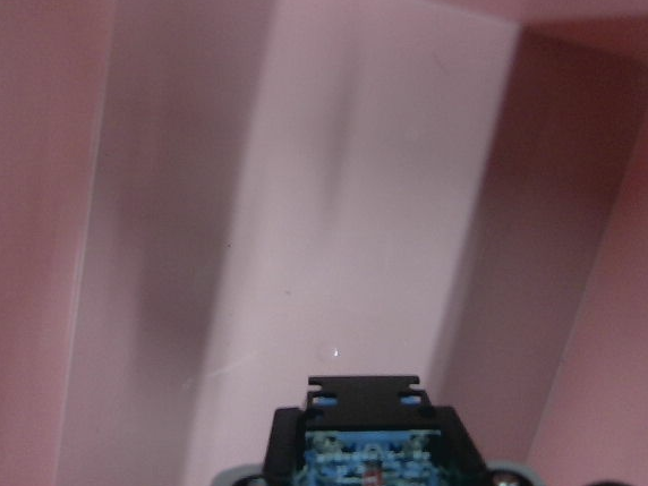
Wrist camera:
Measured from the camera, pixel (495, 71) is 24.2cm away.
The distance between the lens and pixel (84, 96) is 21.9cm.
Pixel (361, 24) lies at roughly 23.5cm from the camera.
